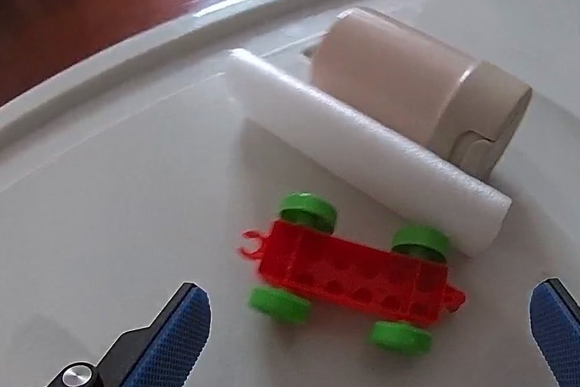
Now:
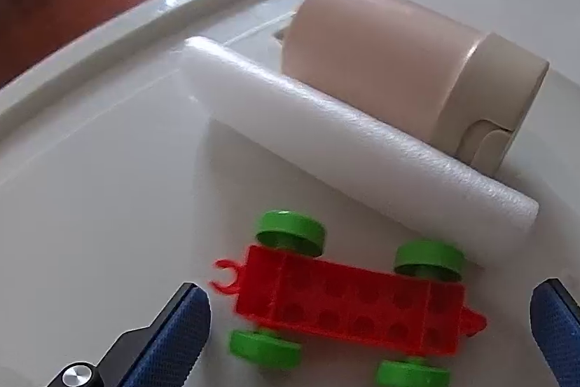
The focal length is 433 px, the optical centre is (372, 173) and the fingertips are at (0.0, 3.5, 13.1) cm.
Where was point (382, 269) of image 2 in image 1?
[381, 247]
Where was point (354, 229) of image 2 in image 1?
[360, 213]
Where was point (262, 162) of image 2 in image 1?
[287, 155]
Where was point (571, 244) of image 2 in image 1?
[547, 242]
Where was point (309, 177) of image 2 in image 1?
[325, 170]
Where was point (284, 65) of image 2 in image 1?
[313, 78]
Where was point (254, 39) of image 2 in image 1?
[286, 54]
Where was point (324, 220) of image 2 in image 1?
[336, 204]
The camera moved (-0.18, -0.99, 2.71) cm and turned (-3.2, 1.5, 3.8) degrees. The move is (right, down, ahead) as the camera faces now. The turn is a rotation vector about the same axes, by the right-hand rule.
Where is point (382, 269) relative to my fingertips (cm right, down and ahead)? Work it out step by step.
Same point in image 1: (381, 247)
Lens distortion: small
Corrected for the turn = (381, 247) rotated by (3.2, -1.5, -3.8) degrees = (374, 222)
Parallax in y = 222 - 269 = -47 px
Pixels from centre = 222 - 173 = 49 px
Depth = (focal length * move down - pixels from centre * move ahead) / parallax = (433 * (-0.99) - 49 * 2.71) / (-47) = (-428.67 - 132.79) / (-47) = -561.46 / (-47) = 11.9 cm
Right of the camera = (x - centre x) * depth / focal length = (382 - 372) * 11.9 / 433 = 0.3 cm
Down from the camera = (y - centre y) * depth / focal length = (269 - 173) * 11.9 / 433 = 2.6 cm
Offset = (right, down, depth) - fingertips = (0.3, 2.6, 11.9) - (0.0, 3.5, 13.1) = (0.3, -0.9, -1.2) cm
Between the fingers? maybe
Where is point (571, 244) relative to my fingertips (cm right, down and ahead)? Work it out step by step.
Same point in image 1: (547, 242)
Lens distortion: significant, but it mostly cancels in the depth
Corrected for the turn = (547, 242) rotated by (3.2, -1.5, -3.8) degrees = (536, 206)
Parallax in y = 206 - 244 = -38 px
Pixels from centre = 206 - 173 = 33 px
Depth = (focal length * move down - pixels from centre * move ahead) / parallax = (433 * (-0.99) - 33 * 2.71) / (-38) = (-428.67 - 89.43) / (-38) = -518.1 / (-38) = 13.6 cm
Right of the camera ~ 6.8 cm
Down from the camera ~ 2.4 cm
Offset = (right, down, depth) - fingertips = (6.8, 2.4, 13.6) - (0.0, 3.5, 13.1) = (6.8, -1.1, 0.5) cm
Between the fingers? no
